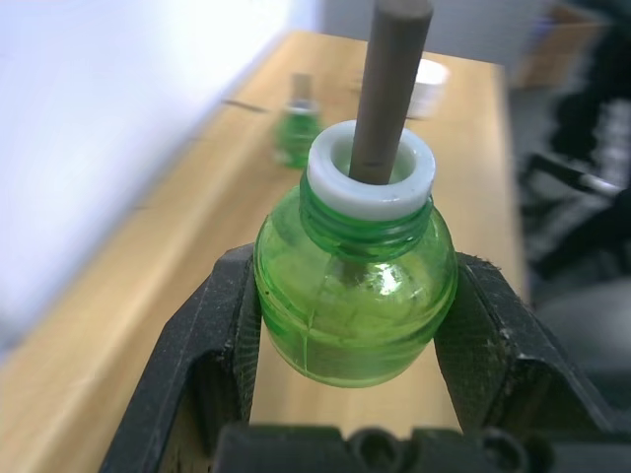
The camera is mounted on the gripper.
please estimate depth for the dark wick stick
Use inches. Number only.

2.0

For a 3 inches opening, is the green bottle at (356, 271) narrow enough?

Yes.

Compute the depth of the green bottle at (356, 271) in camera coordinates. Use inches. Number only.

2.6

